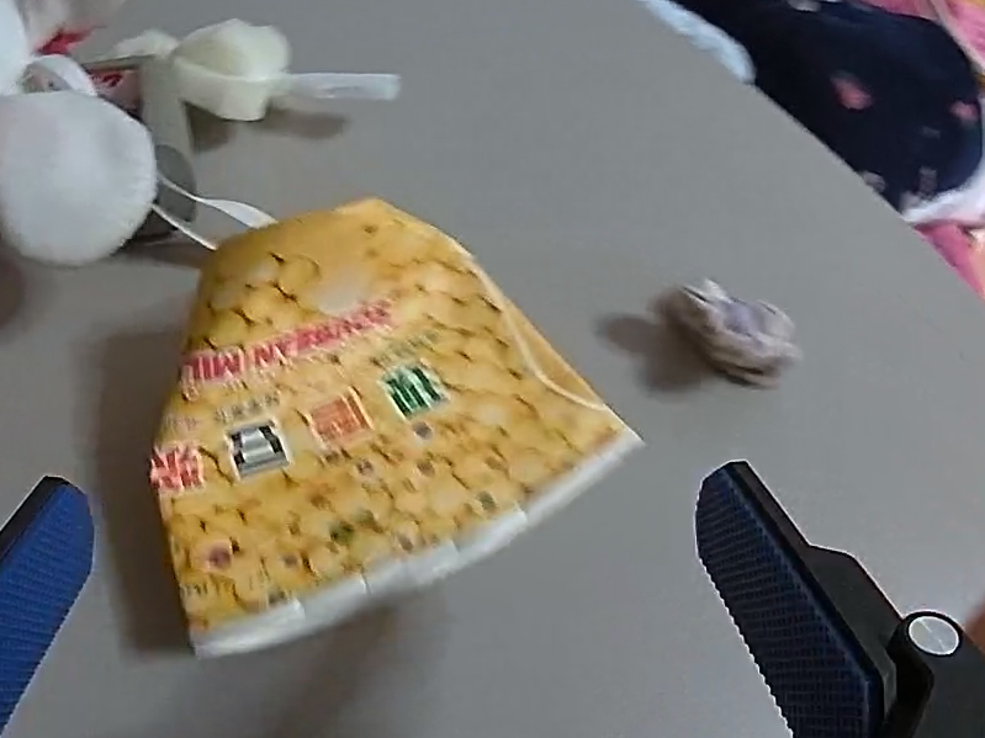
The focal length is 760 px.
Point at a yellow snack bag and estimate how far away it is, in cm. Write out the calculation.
Location: (369, 417)
Opposite edges: (280, 222), (432, 580)
Size in the image = sqrt((432 - 280)^2 + (580 - 222)^2) = 389 px
True size ≈ 7.6 cm
Depth = focal length * true size / size in the image = 760 * 7.6 / 389 = 14.8 cm
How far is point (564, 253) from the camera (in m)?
0.222
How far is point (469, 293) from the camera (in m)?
0.176
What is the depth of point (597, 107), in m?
0.280
